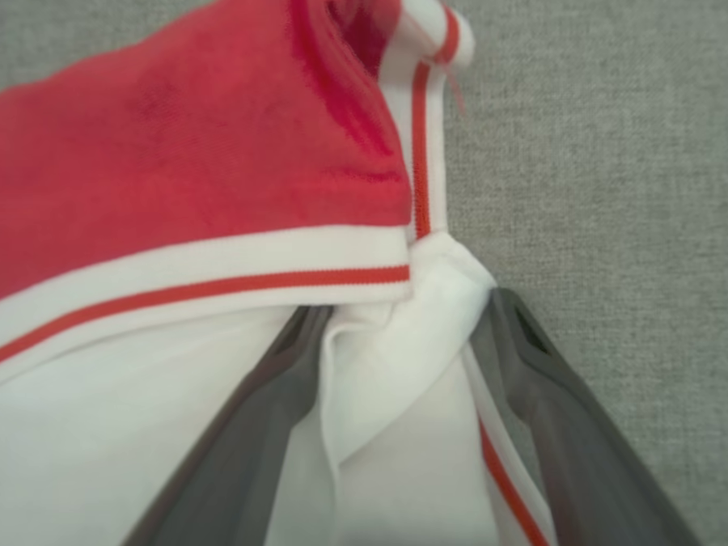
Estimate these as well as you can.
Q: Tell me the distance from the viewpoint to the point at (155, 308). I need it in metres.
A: 0.098 meters
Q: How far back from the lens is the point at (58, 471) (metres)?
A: 0.105 meters
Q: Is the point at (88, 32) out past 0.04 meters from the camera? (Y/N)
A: Y
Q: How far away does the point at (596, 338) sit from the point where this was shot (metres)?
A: 0.087 meters
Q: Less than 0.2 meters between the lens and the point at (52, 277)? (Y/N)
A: Y
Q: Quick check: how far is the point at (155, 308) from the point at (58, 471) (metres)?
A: 0.052 meters
